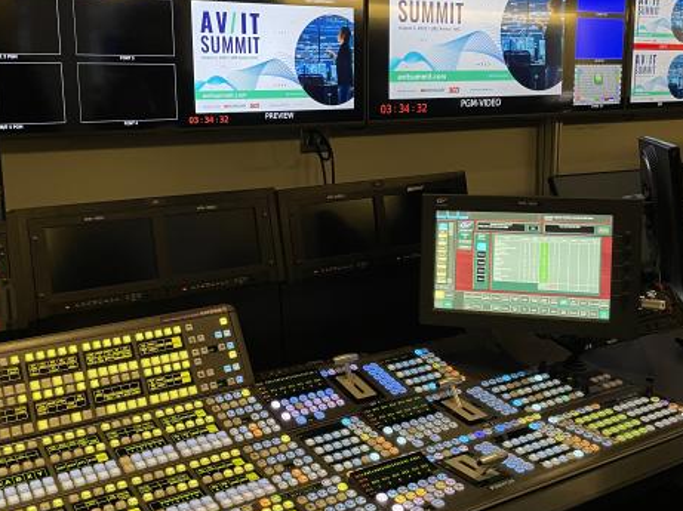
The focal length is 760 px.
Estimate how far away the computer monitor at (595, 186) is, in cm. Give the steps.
Edge pixels: (550, 189), (640, 182)
Physical span ≈ 28.8 cm
Span in the image = sqrt((640 - 550)^2 + (189 - 182)^2) = 90 px
Distance = focal length * physical span / span in the image = 760 * 28.8 / 90 = 243.2 cm
